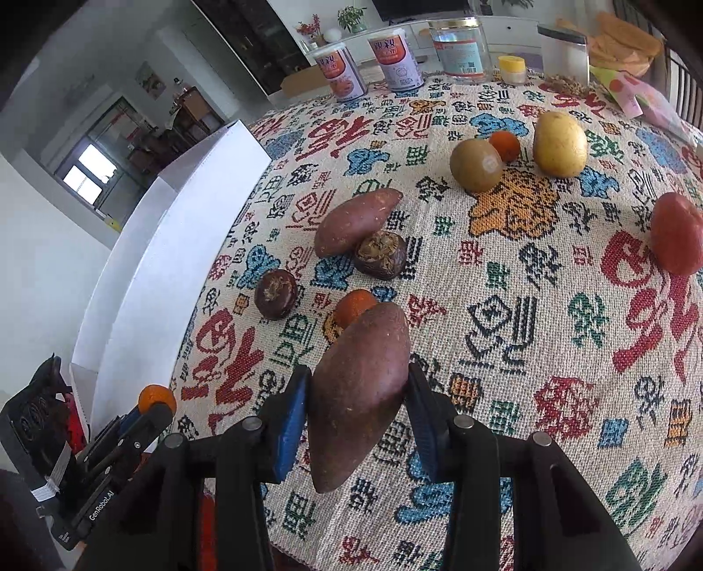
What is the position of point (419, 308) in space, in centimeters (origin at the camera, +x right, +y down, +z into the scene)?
(4.5, 0.4, 19.0)

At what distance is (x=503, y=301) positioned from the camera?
6.53 inches

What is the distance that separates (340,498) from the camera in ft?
0.486

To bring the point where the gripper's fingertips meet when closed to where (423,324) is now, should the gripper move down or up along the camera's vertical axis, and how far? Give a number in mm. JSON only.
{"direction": "up", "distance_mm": 21}

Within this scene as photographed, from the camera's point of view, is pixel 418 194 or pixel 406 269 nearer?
pixel 406 269

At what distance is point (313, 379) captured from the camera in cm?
10.7

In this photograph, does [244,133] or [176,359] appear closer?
[176,359]

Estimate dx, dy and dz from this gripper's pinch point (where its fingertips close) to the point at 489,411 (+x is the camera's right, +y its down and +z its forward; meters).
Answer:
(0.080, 0.030, 0.012)

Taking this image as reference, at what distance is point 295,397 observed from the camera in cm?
9.2

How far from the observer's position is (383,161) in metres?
0.279

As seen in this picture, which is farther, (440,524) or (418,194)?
(418,194)

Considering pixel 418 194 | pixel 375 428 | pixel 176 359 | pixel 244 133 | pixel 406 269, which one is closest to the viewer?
pixel 375 428

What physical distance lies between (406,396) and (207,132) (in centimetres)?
455.6

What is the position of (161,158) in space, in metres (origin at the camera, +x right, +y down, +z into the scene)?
(-3.198, -2.363, 3.133)

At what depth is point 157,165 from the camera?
10.936 feet

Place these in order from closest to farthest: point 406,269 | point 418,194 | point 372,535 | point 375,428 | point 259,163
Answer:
point 375,428
point 372,535
point 406,269
point 418,194
point 259,163

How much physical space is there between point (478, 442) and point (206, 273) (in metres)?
0.354

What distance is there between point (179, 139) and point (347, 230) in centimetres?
453.0

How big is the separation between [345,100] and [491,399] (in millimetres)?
529

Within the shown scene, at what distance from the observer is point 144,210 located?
0.403 meters

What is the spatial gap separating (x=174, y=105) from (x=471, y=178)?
4.931 metres

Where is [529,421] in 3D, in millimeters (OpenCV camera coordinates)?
(104, 72, 127)

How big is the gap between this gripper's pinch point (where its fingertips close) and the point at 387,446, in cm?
6.4

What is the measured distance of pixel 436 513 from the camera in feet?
0.404

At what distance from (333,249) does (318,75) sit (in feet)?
9.203

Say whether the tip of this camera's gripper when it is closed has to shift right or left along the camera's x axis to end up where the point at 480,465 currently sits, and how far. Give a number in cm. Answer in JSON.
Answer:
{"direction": "right", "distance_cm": 3.2}

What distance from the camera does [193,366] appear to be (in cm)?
26.1
